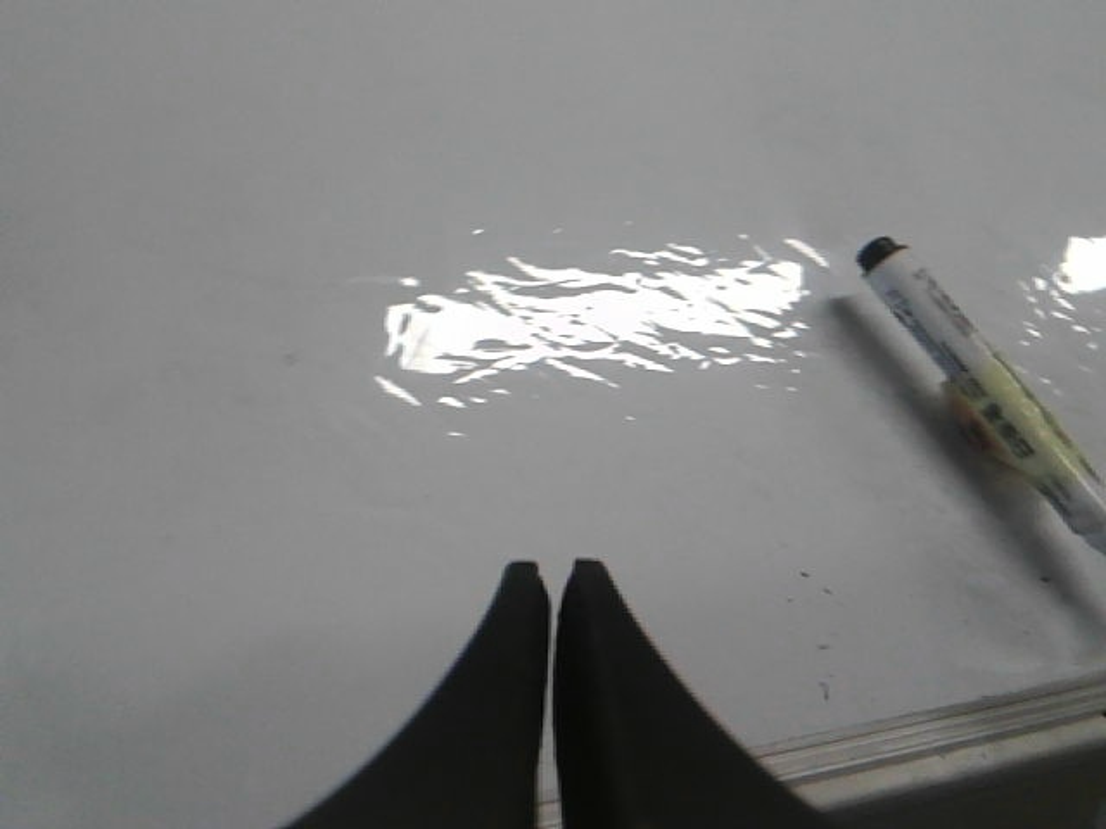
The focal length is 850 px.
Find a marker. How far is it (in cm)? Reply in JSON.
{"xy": [977, 382], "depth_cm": 25.8}
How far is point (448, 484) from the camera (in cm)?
22.8
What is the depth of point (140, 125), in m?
0.248
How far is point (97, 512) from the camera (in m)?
0.207
